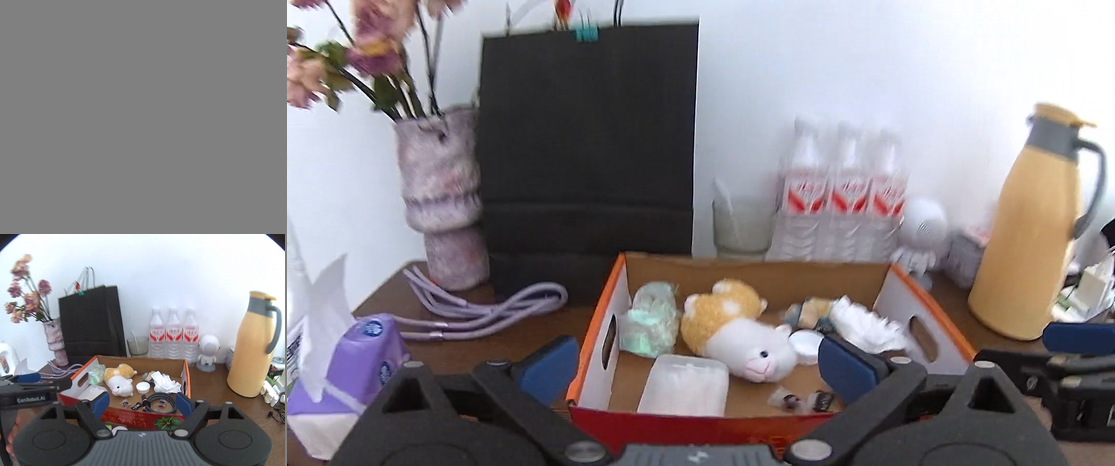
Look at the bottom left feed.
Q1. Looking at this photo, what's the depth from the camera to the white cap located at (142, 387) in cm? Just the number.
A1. 38.7

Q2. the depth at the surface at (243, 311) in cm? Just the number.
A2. 38.6

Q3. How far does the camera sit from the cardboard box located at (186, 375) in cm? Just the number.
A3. 34.3

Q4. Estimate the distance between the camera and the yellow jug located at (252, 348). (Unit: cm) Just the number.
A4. 26.2

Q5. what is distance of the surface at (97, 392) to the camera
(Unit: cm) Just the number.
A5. 34.1

